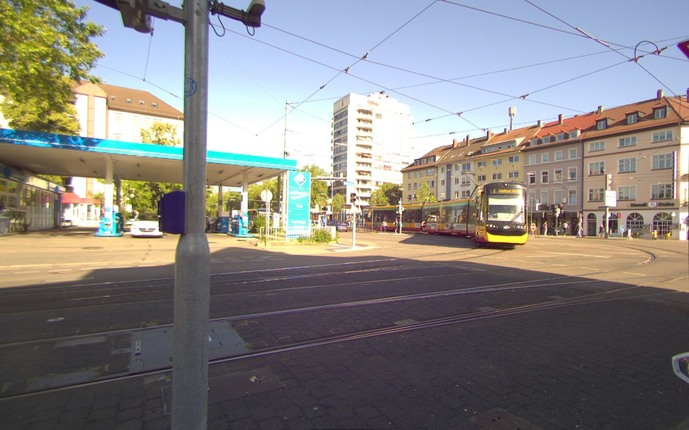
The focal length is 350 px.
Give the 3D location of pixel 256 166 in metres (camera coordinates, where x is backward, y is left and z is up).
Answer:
(-24.81, 6.40, 3.43)

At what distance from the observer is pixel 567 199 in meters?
57.0

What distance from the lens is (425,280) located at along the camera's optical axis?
7.79 metres

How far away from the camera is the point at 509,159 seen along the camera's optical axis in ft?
215

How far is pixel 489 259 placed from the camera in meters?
12.3

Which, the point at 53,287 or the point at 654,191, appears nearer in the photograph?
the point at 53,287

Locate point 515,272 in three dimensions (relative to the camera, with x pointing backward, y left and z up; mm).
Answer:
(-9255, -4407, -1382)

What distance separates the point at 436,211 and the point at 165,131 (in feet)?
150

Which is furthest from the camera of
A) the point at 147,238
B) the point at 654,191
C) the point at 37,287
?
the point at 654,191

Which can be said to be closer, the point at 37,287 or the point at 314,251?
the point at 37,287

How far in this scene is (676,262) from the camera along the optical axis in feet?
39.5

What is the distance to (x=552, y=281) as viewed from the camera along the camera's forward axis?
26.9 ft

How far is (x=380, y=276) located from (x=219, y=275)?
3756 millimetres

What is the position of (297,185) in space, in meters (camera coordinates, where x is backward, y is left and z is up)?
(-19.88, 2.79, 1.74)

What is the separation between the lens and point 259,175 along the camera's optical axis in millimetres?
30083

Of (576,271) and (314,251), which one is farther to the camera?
(314,251)

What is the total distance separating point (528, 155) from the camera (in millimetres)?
62592

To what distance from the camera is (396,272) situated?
29.0 feet

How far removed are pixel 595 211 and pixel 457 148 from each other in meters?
32.5

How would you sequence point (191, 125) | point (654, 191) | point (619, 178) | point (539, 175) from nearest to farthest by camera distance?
point (191, 125) → point (654, 191) → point (619, 178) → point (539, 175)

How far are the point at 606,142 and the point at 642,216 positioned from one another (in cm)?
1128

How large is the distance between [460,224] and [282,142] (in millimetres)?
17490

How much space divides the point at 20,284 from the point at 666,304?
461 inches
